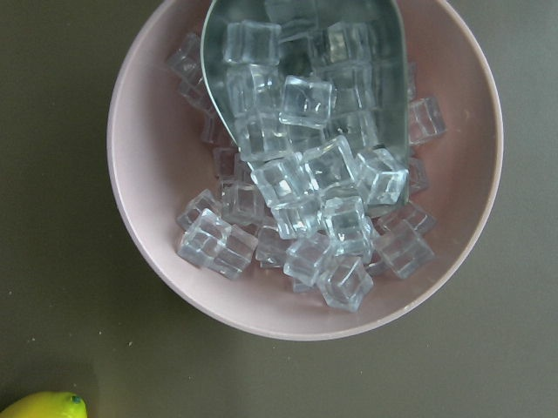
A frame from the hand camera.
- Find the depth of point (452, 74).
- 0.22 m
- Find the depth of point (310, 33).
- 0.21 m
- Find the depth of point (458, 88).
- 0.22 m
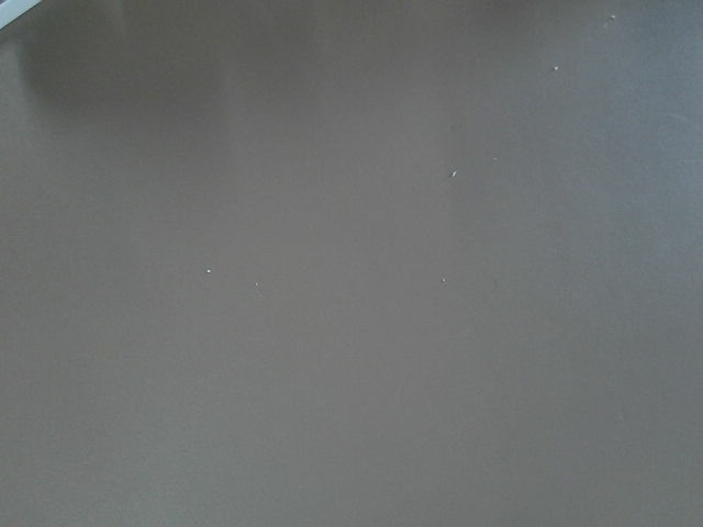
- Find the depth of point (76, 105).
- 0.31 m
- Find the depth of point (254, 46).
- 0.31 m
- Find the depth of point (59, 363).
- 0.31 m
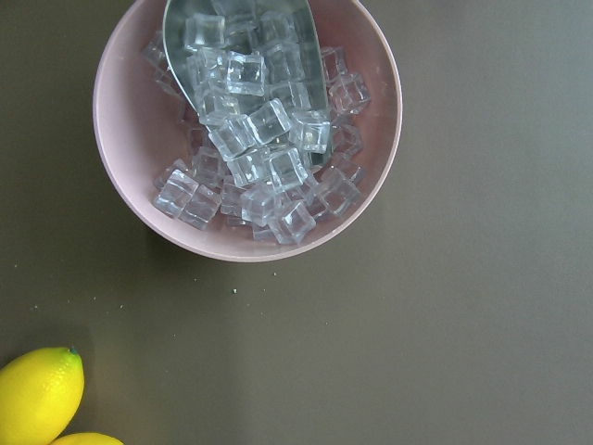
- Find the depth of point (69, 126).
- 0.37 m
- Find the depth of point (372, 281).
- 0.37 m
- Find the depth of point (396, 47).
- 0.38 m
